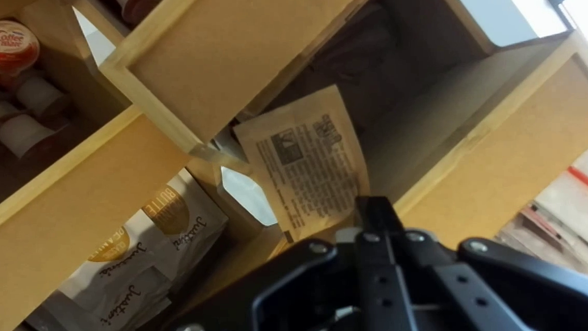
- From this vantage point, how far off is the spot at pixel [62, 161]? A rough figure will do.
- That's 0.22 m.
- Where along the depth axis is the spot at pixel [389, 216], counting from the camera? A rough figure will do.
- Around 0.14 m.
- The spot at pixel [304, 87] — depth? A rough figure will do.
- That's 0.32 m.
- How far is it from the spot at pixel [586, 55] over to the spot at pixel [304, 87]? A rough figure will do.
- Around 0.19 m, point to point.
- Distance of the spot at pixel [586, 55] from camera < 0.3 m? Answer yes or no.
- yes
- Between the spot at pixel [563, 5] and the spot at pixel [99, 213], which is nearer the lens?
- the spot at pixel [99, 213]
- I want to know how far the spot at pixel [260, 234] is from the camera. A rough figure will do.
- 0.33 m, roughly.
